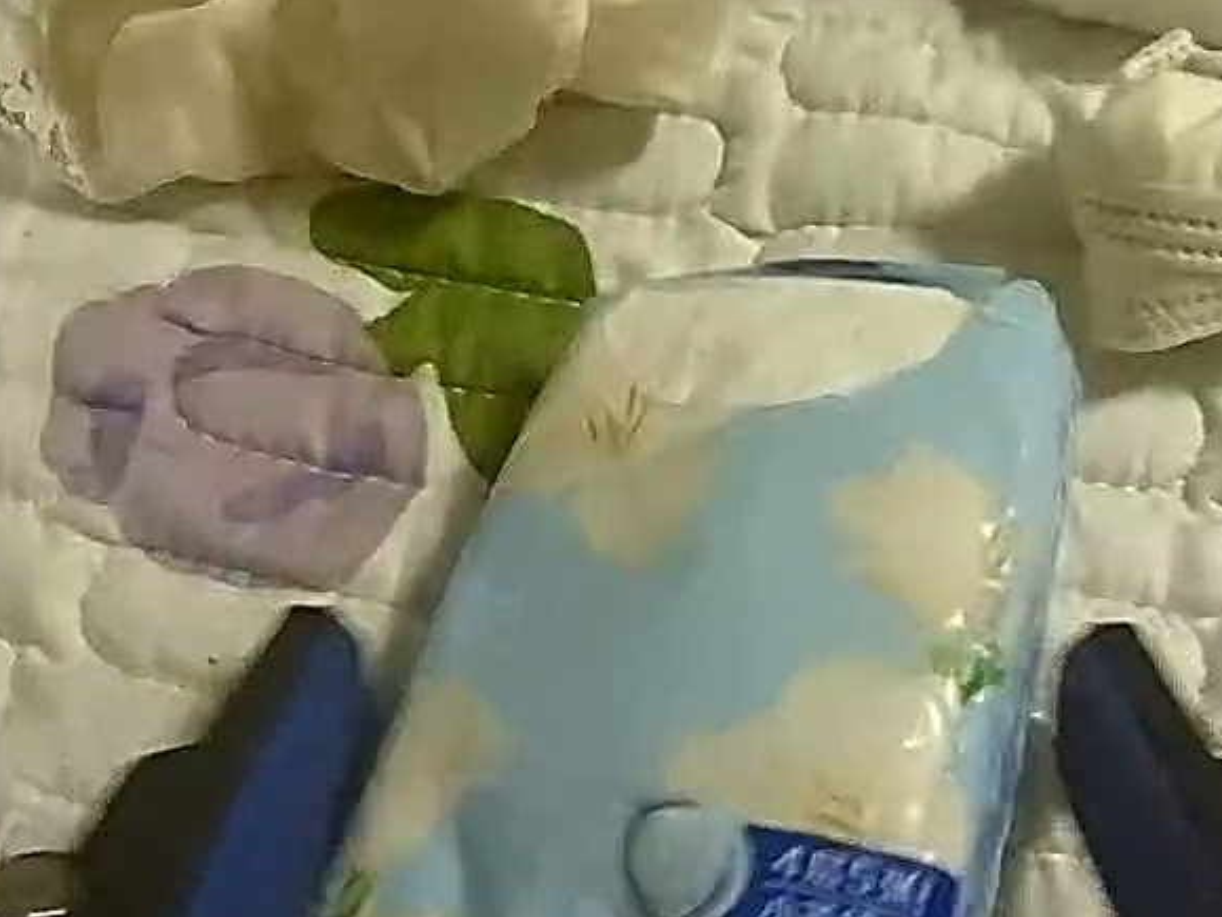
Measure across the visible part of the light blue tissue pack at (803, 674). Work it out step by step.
Actual size ≈ 5.3 cm
Edges: (447, 583), (1043, 736)
Size in the image = sqrt((1043 - 447)^2 + (736 - 583)^2) = 615 px
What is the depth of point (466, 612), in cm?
11.0
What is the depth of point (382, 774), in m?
0.102
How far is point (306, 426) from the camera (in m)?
0.141
